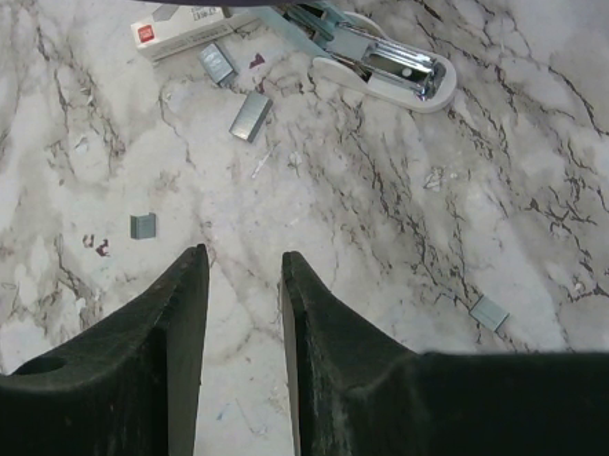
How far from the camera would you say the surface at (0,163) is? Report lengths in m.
It's about 0.337 metres away.
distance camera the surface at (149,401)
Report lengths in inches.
3.1 inches, roughly.
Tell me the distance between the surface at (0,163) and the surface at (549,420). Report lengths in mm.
Roughly 374 millimetres in a straight line.
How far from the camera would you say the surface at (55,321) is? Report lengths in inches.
That's 11.9 inches.
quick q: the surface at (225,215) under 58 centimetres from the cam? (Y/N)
Y.
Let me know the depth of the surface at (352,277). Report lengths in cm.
25.6 centimetres or so.
